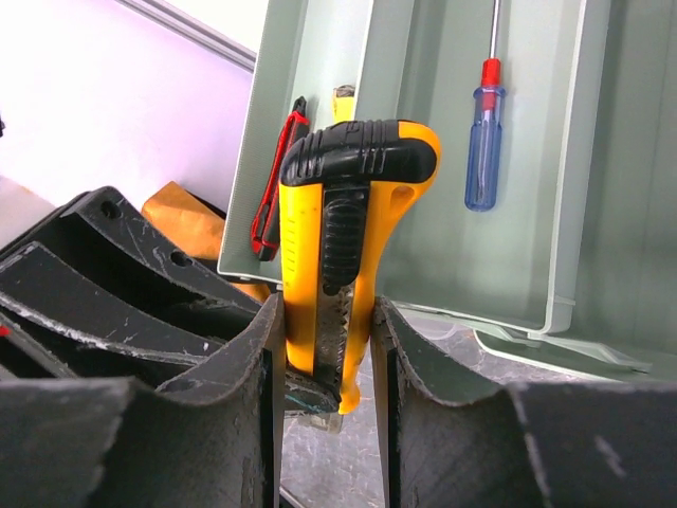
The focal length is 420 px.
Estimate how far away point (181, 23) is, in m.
0.723
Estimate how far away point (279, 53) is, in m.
0.431
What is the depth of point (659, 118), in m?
0.353
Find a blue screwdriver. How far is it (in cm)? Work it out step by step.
Location: (483, 159)
Edges: (475, 104), (501, 107)
Apparent size = sqrt((501 - 475)**2 + (107 - 104)**2) = 26 px
True size ~ 2.0 cm
Depth = focal length * true size / apparent size = 420 * 2.0 / 26 = 32.3 cm
